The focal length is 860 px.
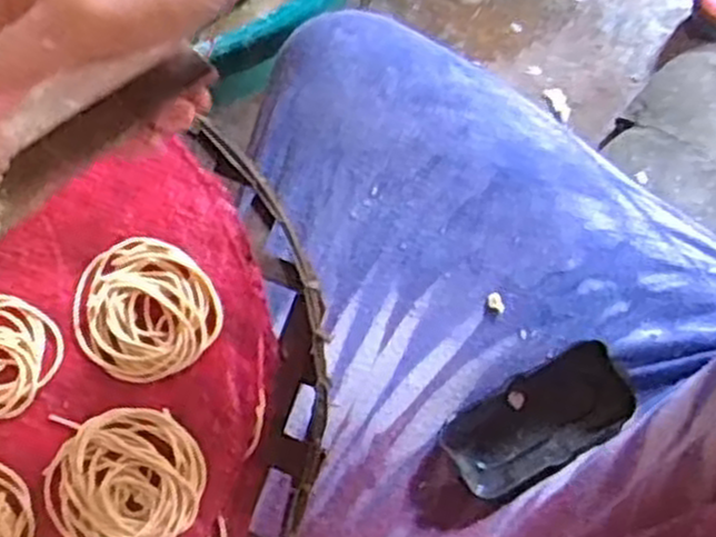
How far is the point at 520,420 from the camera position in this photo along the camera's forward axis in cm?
51.6

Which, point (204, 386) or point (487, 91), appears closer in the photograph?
point (204, 386)

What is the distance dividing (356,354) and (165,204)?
14.3 centimetres

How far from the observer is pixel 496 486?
510mm

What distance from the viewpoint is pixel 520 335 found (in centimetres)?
52.2

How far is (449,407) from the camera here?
51.5 centimetres

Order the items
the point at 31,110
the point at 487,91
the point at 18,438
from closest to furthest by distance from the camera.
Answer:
the point at 31,110 → the point at 18,438 → the point at 487,91

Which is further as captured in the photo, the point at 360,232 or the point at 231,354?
the point at 360,232

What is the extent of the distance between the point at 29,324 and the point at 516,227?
0.29 meters

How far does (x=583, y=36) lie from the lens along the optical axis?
0.82 meters

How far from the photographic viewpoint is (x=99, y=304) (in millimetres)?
448

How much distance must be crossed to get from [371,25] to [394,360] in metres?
0.23

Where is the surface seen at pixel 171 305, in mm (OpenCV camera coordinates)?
(-96, 19, 446)

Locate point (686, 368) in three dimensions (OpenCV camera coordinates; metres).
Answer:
(0.196, 0.060, 0.512)

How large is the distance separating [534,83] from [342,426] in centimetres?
43.6

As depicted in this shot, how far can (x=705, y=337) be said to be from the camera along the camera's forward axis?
514 millimetres

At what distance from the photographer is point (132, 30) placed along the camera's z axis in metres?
0.29

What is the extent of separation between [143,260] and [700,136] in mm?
489

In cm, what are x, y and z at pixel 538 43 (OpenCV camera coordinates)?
(17.3, -21.5, 82.0)

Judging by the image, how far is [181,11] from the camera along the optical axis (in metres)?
0.29

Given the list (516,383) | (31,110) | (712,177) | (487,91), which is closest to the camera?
(31,110)

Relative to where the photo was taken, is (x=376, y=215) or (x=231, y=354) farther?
(x=376, y=215)

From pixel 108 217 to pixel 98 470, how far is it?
13.4cm
